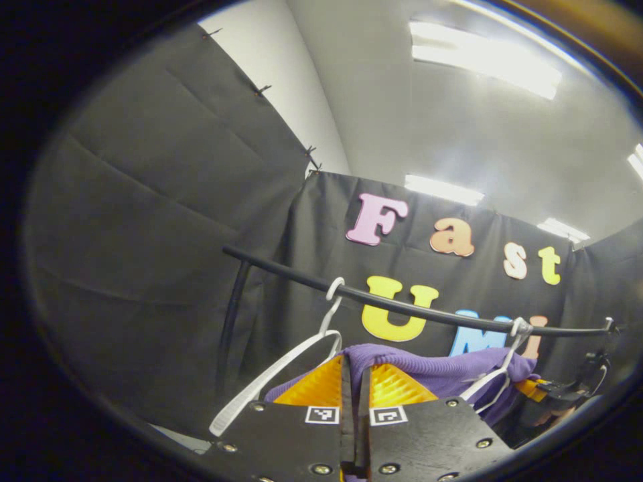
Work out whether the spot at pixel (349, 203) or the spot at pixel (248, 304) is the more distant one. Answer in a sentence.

Between the spot at pixel (349, 203) and the spot at pixel (248, 304), the one lying at greater depth is the spot at pixel (349, 203).

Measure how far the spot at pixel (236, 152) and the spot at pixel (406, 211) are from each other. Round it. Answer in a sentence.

The actual distance between the spot at pixel (236, 152) and the spot at pixel (406, 211) is close to 36 in.

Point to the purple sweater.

(449, 372)

